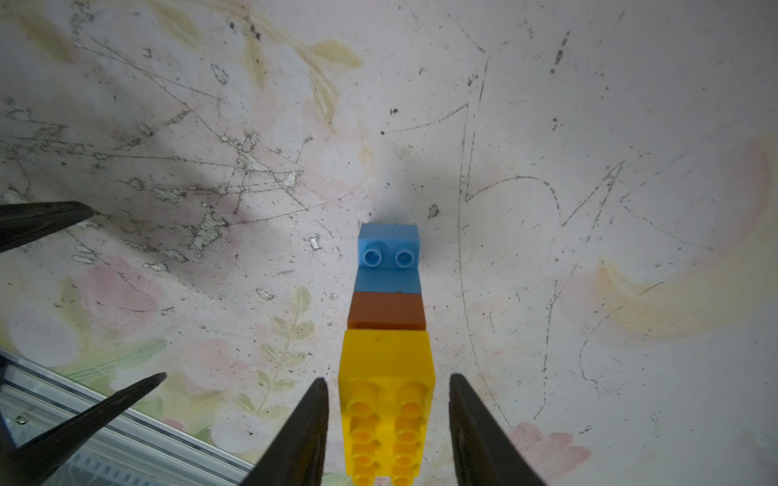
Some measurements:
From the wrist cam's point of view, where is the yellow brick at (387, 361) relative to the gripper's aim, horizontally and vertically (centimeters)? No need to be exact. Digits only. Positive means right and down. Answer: (0, -1)
